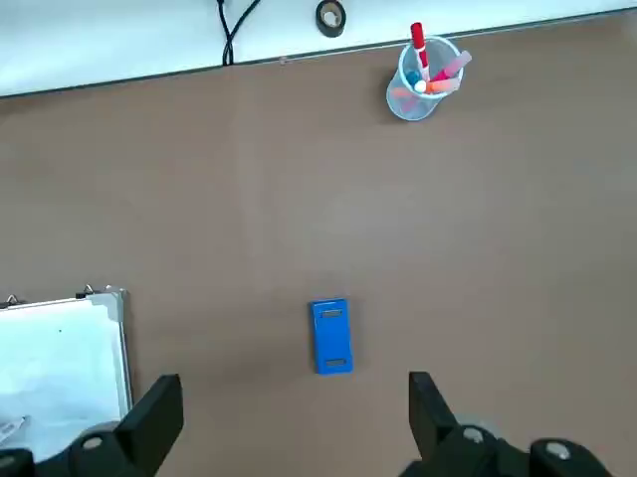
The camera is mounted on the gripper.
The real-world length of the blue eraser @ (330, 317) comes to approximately 110 mm.
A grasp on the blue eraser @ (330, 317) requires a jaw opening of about 54 mm.
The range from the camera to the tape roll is 616 mm.
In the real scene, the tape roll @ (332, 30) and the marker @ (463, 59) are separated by 221 mm, point to point.
